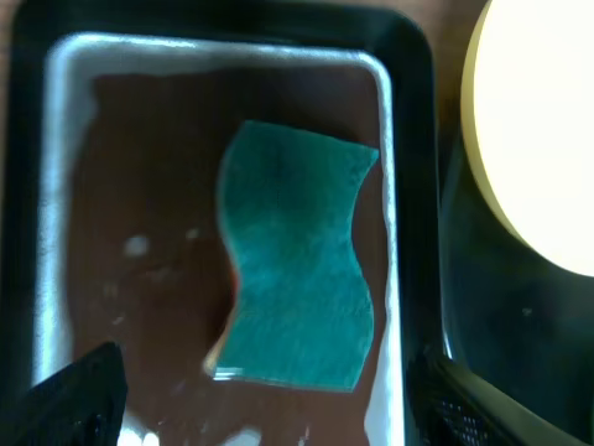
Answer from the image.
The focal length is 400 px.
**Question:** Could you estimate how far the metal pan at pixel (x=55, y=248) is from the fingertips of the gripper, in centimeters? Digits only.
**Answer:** 14

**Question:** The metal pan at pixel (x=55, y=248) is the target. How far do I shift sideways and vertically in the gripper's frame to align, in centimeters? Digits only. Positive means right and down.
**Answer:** [-10, 2]

